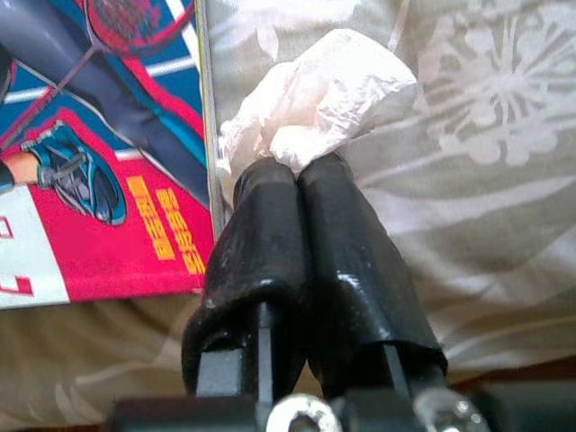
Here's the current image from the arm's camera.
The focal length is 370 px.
Depth of the spot at pixel x=145, y=85 from the viewer? Reply in plain English.
The camera sees the spot at pixel x=145, y=85 at a depth of 0.117 meters.

Depth of the spot at pixel x=130, y=325 from the viewer? Reply in plain English.
The camera sees the spot at pixel x=130, y=325 at a depth of 0.148 meters.

Depth of the spot at pixel x=121, y=327 from the viewer? Reply in plain English.
The camera sees the spot at pixel x=121, y=327 at a depth of 0.149 meters.

